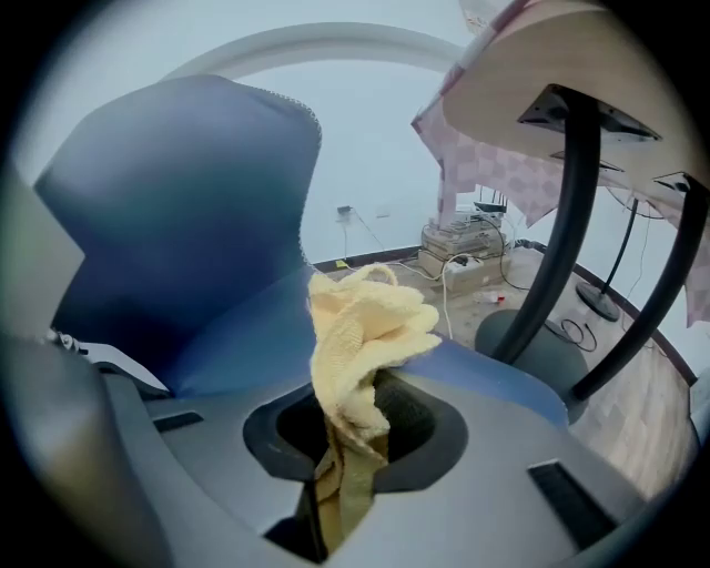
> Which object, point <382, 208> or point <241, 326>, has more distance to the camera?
point <382, 208>
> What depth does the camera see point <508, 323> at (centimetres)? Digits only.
59.6
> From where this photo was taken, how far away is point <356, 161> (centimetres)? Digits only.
84.3
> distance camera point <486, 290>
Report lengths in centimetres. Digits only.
83.8
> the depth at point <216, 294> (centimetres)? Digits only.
19.5
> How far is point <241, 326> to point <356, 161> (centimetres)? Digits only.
101.8
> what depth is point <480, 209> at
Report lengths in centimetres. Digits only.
87.5
